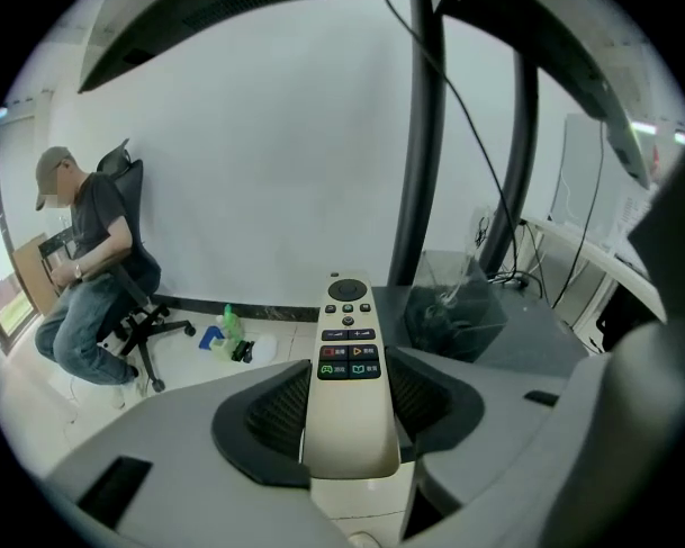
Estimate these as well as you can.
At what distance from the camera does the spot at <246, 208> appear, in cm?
64.2 centimetres
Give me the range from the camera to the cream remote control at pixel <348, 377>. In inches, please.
3.3 inches
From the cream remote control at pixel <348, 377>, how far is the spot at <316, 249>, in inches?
27.3 inches
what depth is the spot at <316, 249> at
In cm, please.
74.6 centimetres
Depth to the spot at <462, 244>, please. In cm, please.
72.3 centimetres
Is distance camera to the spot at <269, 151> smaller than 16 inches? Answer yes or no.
no
